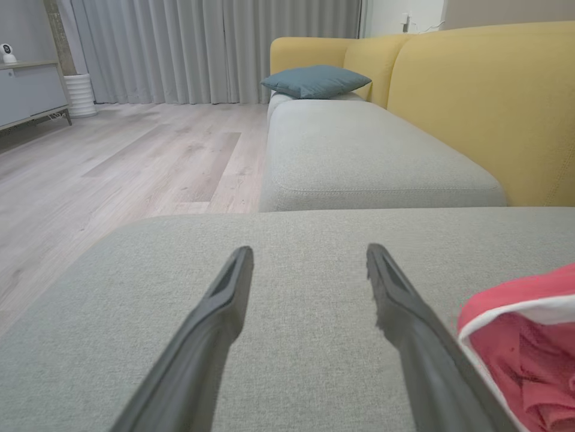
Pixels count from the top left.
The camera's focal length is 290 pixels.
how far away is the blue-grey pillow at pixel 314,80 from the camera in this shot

About 1.59 m.

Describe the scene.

A gripper with two dark fingers is held over a grey upholstered surface, with a red and white fabric item at the right. Beyond it, a sofa with a cushion stands on a light floor. Curtains hang at the back, and part of a cabinet and a white pot are visible on the left.

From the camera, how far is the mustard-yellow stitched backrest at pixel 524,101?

Close to 0.63 m.

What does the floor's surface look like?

It has a pale wood-grain look with long planks.

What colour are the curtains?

Grey

